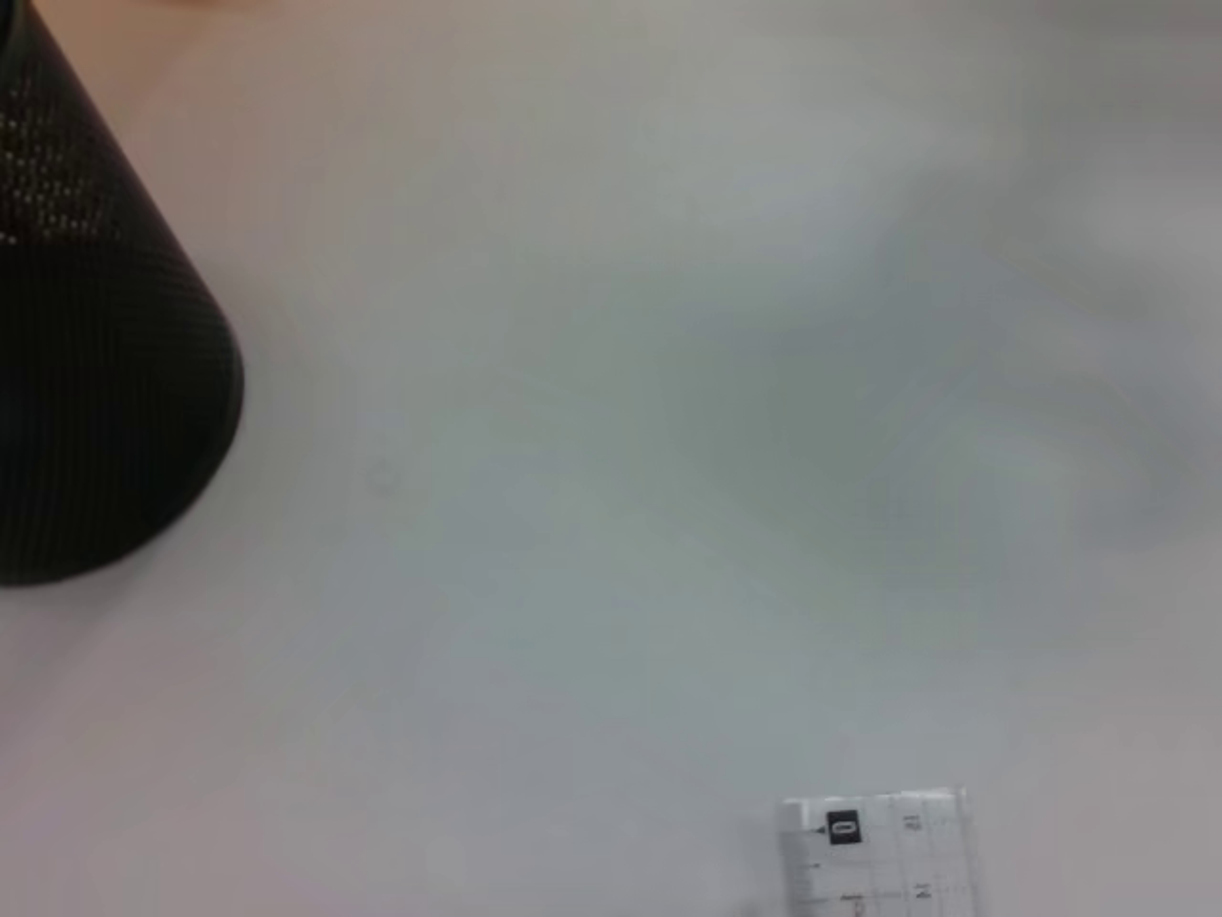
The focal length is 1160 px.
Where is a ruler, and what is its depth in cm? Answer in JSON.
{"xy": [892, 854], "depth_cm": 20.1}
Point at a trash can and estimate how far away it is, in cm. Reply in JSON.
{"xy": [121, 362], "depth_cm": 19.9}
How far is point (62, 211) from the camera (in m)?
0.172
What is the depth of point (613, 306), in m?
0.251
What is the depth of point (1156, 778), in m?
0.204
